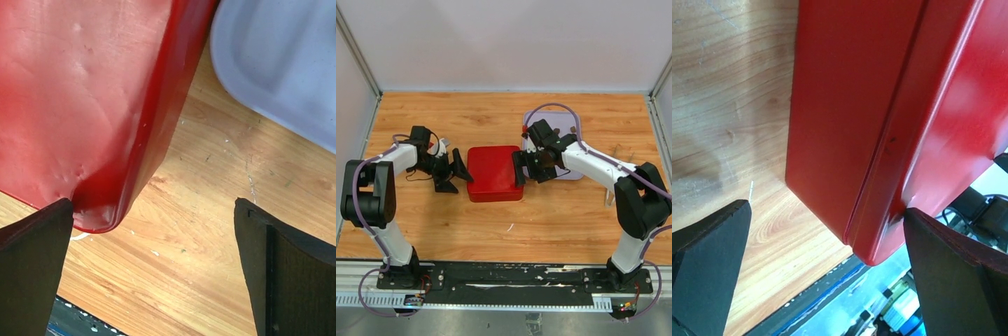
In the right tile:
finger-to-red box at (945,105) gap (cm): 7.6
